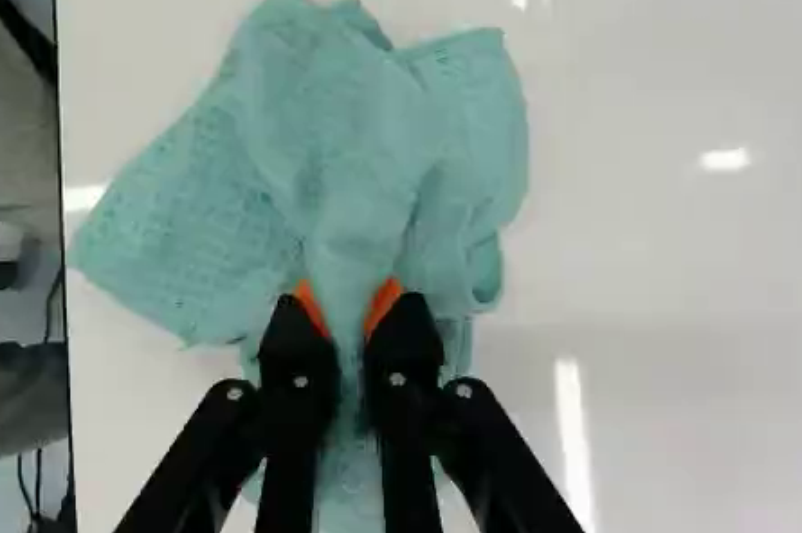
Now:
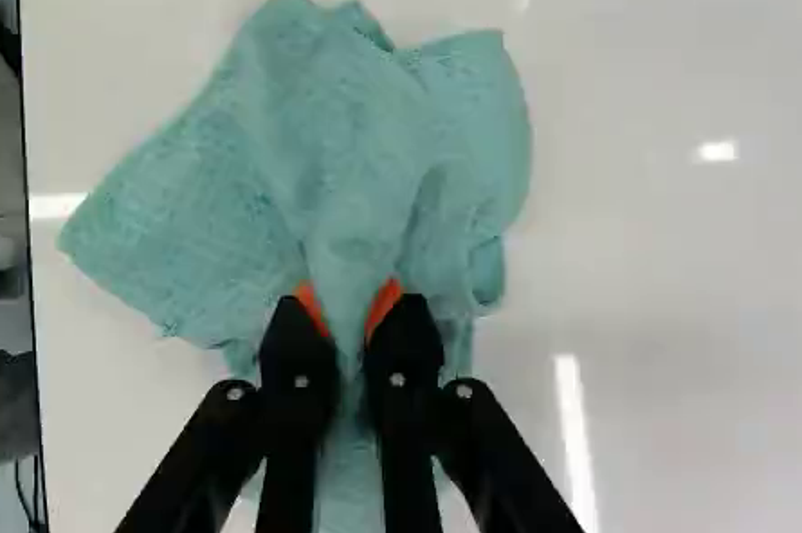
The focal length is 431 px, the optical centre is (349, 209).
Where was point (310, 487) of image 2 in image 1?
on the gripper
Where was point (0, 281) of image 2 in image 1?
[10, 273]
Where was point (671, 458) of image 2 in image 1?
[699, 462]
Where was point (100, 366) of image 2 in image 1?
[131, 358]
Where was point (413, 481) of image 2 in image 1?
on the gripper
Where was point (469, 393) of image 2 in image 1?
on the gripper
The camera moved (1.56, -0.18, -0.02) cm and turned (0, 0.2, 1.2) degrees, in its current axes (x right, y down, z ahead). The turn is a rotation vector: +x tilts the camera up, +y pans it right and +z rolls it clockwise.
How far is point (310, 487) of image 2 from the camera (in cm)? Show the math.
In image 1: it moves with the camera, so can't triangulate
Depth by eye ≈ 9.8 cm
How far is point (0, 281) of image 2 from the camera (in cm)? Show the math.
In image 1: (10, 273)
Lens distortion: small
With the camera's turn undone = (10, 273) rotated by (0, -0.2, -1.2) degrees = (9, 280)
Disparity in x = 9 - 0 = 9 px, too small to triangulate
Depth by eye ≈ 93.5 cm
